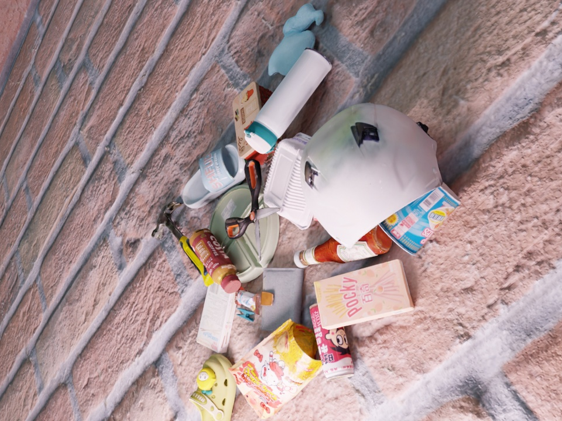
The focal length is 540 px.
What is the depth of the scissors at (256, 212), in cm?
111.9
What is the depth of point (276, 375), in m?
0.998
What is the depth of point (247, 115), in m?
1.147
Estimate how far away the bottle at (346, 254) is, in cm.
97.8
